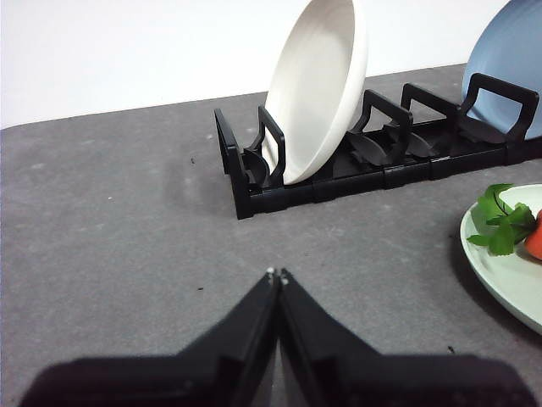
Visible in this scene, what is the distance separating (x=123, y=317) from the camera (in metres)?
0.285

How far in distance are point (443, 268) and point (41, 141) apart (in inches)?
23.42

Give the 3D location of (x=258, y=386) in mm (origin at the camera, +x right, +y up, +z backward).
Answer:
(-4, -43, -92)

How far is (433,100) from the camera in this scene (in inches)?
17.37

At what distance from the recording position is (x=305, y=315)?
95 mm

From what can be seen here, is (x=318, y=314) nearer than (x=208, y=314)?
Yes

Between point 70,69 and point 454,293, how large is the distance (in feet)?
2.210

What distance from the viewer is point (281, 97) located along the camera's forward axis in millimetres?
456

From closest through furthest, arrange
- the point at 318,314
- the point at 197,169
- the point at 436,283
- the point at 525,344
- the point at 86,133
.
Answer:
the point at 318,314, the point at 525,344, the point at 436,283, the point at 197,169, the point at 86,133

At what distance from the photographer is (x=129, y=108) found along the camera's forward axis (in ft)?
2.321

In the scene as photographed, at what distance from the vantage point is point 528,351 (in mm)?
238

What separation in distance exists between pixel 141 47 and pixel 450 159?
533 millimetres

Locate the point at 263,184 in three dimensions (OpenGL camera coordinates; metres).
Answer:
(-0.014, 0.020, -0.388)

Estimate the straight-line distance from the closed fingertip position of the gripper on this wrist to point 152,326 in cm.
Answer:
18.0

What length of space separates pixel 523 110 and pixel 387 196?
187 mm

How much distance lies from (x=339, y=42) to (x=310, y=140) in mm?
101

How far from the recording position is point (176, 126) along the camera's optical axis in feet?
2.013

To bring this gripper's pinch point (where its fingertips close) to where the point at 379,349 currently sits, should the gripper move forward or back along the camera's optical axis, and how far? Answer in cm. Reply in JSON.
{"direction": "forward", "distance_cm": 11.5}

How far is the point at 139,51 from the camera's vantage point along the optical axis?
0.664 m

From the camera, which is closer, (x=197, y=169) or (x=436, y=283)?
(x=436, y=283)

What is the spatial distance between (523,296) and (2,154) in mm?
658

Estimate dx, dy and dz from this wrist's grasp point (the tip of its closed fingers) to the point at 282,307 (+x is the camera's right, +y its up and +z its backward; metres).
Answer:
(0.002, -0.001, 0.027)

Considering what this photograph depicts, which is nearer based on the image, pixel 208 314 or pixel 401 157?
pixel 208 314

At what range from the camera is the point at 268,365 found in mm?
105

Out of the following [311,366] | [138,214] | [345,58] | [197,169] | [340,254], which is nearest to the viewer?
[311,366]

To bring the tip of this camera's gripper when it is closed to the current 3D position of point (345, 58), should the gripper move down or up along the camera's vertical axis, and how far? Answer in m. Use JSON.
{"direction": "up", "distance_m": 0.166}

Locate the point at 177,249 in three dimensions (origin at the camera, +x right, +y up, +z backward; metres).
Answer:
(-0.090, -0.041, -0.347)
